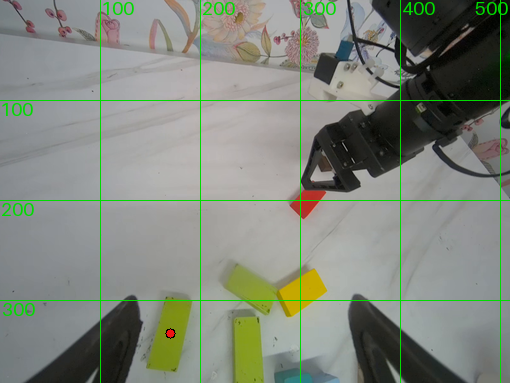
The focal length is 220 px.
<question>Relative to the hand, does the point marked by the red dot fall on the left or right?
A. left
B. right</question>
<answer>A. left</answer>
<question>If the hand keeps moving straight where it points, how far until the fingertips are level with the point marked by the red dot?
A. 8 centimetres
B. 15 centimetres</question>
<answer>A. 8 centimetres</answer>
